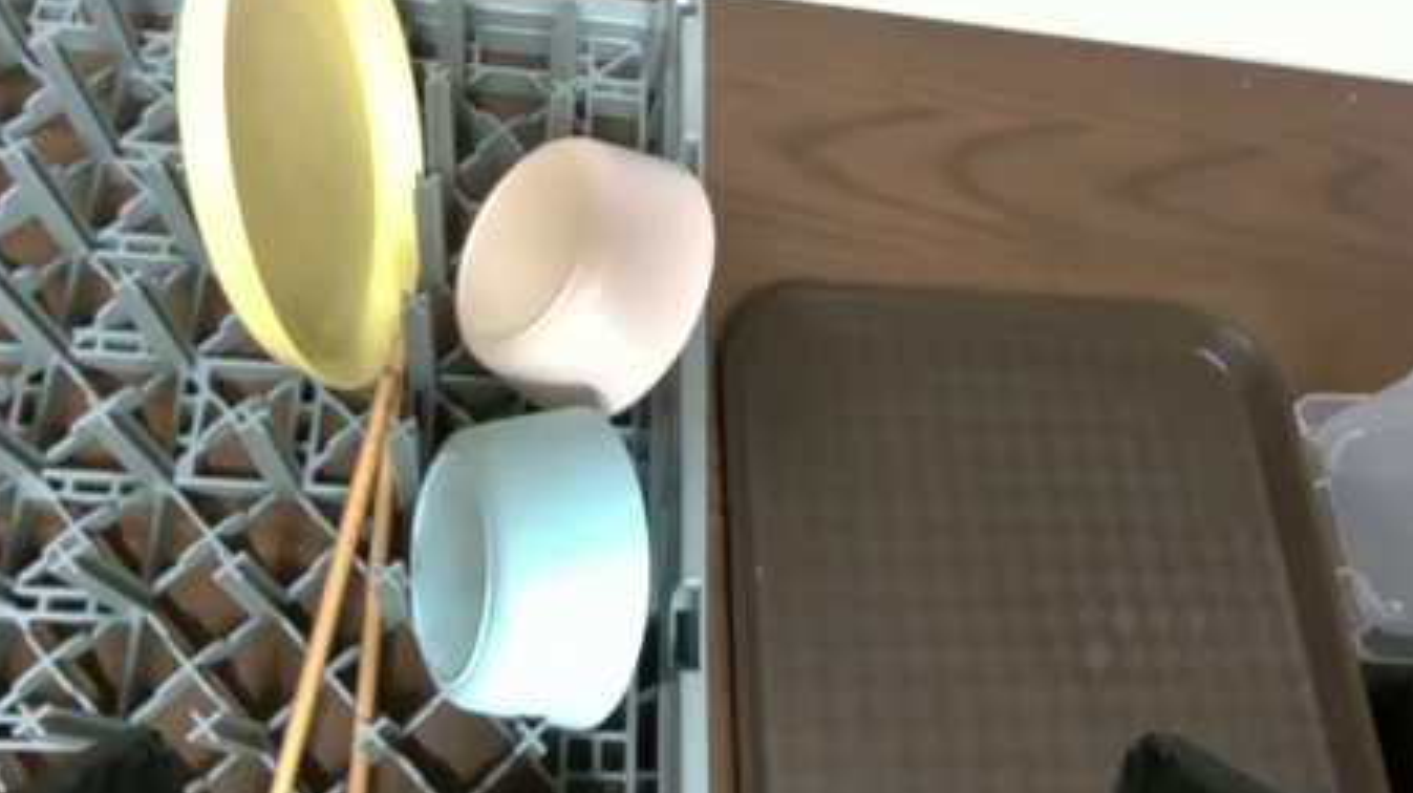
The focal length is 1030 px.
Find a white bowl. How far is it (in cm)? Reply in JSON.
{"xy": [577, 272], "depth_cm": 37.4}
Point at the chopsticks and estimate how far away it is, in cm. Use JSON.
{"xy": [369, 649], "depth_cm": 40.2}
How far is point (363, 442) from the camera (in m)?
0.417
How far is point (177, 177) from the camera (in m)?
0.475
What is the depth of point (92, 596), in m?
0.404
